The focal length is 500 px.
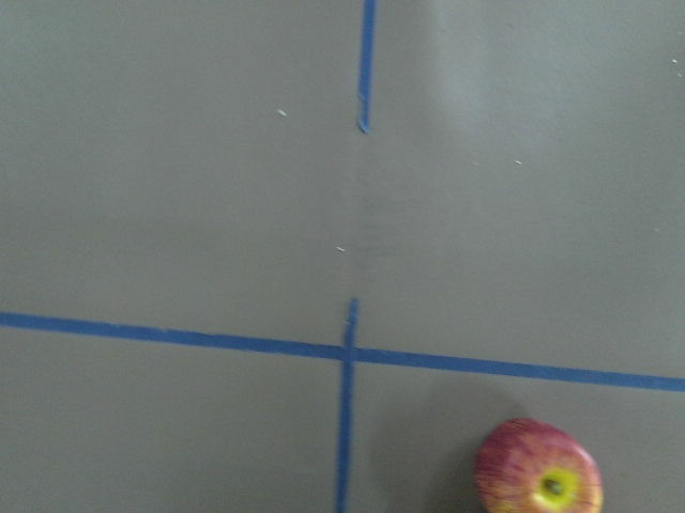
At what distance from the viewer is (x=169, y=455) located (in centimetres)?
33.6

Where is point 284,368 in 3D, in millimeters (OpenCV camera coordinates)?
(-41, 78, 351)

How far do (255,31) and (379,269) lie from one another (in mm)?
208

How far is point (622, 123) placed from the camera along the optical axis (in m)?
0.398

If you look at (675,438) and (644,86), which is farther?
(644,86)

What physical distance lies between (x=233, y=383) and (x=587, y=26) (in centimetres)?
40.0

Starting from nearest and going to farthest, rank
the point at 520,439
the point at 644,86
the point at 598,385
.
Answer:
the point at 520,439, the point at 598,385, the point at 644,86

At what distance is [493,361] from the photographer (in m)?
0.359

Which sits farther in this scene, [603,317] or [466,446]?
[603,317]

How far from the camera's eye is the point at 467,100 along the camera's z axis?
0.388 metres

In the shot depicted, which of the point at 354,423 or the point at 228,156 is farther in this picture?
the point at 228,156

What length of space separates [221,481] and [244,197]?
20.0 cm

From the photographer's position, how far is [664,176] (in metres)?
0.393

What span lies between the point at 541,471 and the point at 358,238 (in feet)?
0.631

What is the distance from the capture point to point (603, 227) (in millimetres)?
384

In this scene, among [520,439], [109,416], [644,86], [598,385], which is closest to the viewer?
[520,439]

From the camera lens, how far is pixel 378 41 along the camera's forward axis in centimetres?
38.7

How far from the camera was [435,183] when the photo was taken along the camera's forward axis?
380mm

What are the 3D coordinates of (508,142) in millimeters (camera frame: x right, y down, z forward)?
(130, -91, 388)

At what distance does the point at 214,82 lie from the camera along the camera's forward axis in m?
0.379

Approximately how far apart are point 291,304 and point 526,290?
0.174m

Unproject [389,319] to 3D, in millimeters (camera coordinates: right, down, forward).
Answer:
(34, 44, 361)

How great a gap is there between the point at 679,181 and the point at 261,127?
1.088 ft
